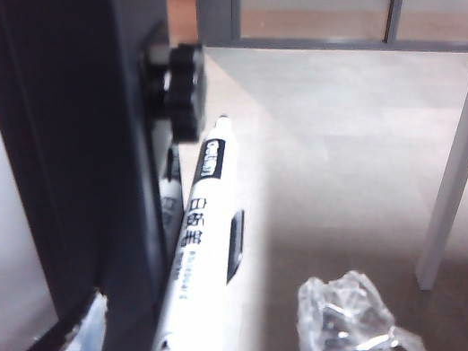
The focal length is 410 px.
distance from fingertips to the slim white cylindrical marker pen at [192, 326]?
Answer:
0.008 m
